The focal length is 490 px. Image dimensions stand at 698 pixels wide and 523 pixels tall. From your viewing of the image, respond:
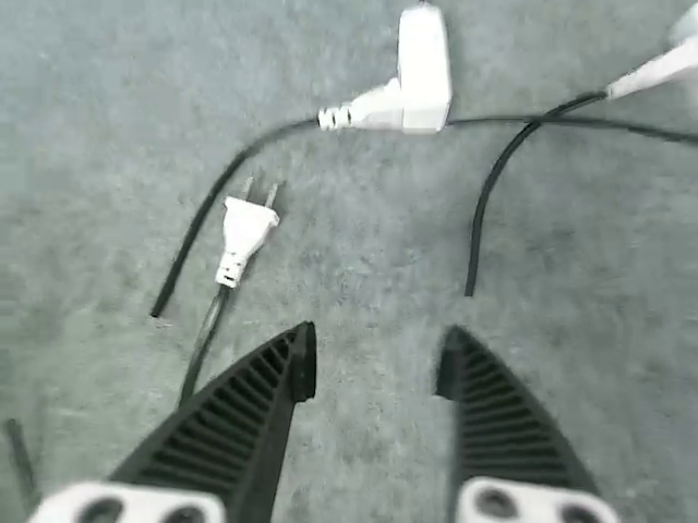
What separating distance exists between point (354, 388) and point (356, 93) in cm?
14.9

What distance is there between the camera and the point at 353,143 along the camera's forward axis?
9.87 inches

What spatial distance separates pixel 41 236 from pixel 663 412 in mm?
305

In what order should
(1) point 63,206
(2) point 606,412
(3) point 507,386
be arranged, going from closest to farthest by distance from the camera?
(3) point 507,386, (2) point 606,412, (1) point 63,206

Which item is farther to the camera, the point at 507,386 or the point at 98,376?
the point at 98,376

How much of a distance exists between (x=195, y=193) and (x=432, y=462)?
6.75 inches

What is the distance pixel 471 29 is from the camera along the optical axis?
261 mm

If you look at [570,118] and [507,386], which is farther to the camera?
[570,118]

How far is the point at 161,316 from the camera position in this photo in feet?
0.777

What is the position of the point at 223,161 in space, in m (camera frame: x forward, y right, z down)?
(0.253, -0.070, -0.052)

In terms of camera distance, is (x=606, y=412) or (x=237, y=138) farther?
(x=237, y=138)

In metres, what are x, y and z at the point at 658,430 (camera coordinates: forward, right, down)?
(0.213, 0.129, 0.073)

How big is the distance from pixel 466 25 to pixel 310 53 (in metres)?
0.084

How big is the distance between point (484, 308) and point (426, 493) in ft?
0.278

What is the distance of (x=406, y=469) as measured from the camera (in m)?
0.216

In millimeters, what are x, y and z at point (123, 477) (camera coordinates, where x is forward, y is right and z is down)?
(77, -37, 34)

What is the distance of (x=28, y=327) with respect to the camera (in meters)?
0.240

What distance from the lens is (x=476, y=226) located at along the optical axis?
0.237 m

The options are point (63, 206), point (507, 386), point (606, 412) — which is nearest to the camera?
point (507, 386)

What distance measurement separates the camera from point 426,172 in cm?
24.5

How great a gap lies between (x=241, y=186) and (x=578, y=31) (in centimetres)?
19.3

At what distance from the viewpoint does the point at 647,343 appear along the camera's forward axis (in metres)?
0.221

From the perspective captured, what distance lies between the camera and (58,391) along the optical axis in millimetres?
232
